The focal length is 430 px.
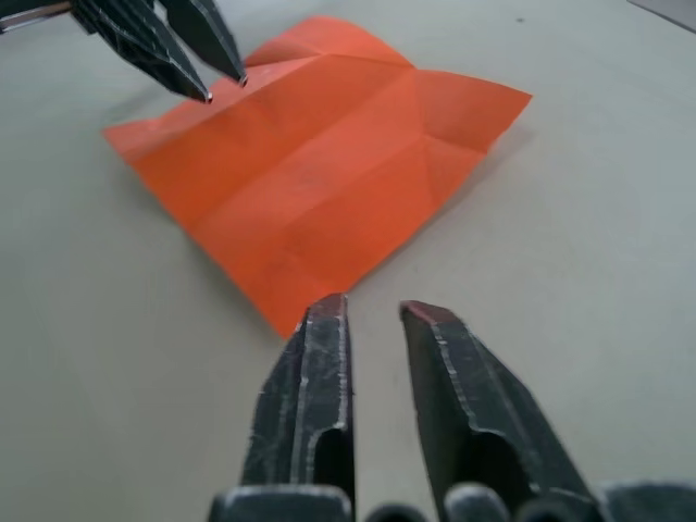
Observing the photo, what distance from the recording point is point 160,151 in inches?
7.83

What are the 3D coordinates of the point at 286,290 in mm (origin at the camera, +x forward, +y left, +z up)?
(161, 23, -12)

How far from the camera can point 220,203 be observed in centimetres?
18.5

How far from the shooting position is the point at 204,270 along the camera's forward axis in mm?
165

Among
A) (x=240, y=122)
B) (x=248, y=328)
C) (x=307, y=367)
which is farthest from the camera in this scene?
(x=240, y=122)

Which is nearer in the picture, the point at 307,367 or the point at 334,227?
the point at 307,367

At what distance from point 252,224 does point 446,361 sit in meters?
0.124

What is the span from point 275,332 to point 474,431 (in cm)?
10.2

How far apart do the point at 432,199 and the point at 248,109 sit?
4.04 inches

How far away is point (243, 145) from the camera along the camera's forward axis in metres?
0.202

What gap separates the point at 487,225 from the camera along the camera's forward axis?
0.549 feet

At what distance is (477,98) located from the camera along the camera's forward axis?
0.659 ft

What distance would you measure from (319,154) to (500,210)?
3.33 inches

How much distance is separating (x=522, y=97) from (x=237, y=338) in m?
0.167

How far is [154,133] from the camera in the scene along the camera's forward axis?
20.5 centimetres

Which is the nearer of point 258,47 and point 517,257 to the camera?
point 517,257

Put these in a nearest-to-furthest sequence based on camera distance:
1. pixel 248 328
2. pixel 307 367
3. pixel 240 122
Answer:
1. pixel 307 367
2. pixel 248 328
3. pixel 240 122

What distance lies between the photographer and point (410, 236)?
0.168m

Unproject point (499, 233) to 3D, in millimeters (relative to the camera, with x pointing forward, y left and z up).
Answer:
(165, -59, 10)

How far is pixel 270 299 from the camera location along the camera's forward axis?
0.519 feet

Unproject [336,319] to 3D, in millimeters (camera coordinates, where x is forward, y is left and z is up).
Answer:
(80, 2, -11)

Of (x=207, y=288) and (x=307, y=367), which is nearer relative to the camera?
(x=307, y=367)

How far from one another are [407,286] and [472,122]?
3.55 inches
